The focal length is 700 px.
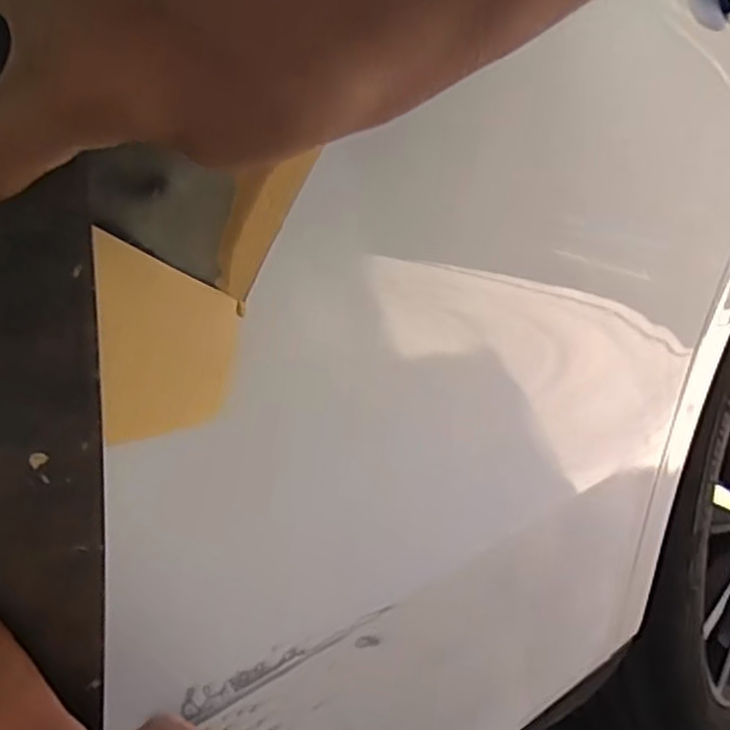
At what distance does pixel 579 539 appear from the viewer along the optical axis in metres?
0.583

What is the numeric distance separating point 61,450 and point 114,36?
11.5cm

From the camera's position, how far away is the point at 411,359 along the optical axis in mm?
398

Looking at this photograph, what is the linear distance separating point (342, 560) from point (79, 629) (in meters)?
0.187

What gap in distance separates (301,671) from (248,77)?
291mm

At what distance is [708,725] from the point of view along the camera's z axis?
0.895 metres

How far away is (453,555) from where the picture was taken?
42.9cm

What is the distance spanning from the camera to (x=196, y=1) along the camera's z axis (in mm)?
128

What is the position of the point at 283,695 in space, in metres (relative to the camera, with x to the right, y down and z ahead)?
(-0.041, 0.155, 0.338)

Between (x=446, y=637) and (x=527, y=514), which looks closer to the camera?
(x=446, y=637)

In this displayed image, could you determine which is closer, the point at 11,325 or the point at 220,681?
the point at 11,325

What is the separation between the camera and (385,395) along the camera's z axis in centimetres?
38.7

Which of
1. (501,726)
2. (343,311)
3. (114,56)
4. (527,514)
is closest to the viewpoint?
(114,56)

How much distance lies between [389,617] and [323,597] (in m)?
0.054

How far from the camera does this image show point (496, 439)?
471 mm

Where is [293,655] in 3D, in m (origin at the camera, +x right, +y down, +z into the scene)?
(-0.036, 0.136, 0.337)

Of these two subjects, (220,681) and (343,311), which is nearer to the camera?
(220,681)

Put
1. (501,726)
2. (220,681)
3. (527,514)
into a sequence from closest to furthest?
(220,681)
(527,514)
(501,726)

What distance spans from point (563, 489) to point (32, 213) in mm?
455

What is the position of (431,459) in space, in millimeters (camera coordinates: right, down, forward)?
(35, 54, 420)

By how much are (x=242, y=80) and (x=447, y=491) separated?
1.077 feet

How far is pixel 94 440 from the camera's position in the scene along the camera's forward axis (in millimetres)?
190

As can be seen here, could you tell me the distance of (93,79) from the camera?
0.128m
